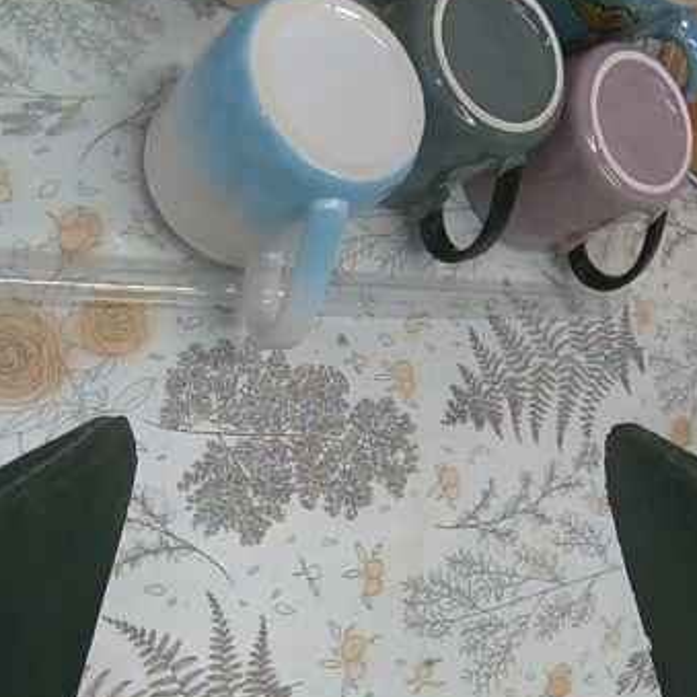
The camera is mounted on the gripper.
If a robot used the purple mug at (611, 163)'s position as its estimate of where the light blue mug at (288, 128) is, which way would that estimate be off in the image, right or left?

right

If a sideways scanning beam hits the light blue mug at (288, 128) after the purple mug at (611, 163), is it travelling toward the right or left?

left

